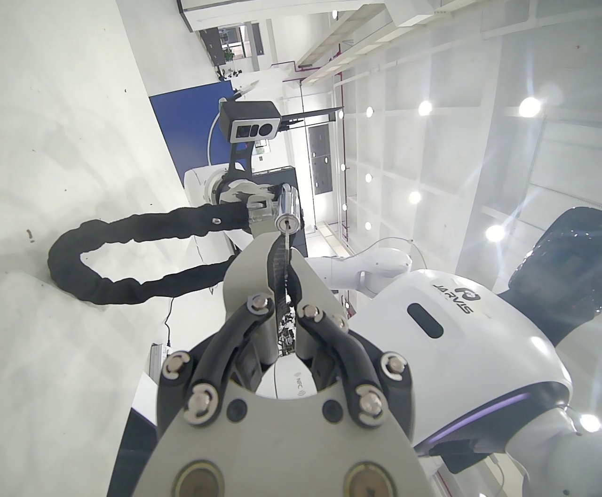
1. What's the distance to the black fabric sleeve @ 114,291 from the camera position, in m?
0.228 meters
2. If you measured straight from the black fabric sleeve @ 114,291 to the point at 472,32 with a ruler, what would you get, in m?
4.553 meters
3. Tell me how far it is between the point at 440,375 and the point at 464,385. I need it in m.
0.029 meters
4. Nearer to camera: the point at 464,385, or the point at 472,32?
The point at 464,385
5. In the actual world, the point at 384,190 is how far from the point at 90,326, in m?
5.775 meters
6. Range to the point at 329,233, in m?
6.754 meters
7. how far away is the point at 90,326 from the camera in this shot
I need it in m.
0.225 meters
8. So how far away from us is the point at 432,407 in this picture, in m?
0.285 meters
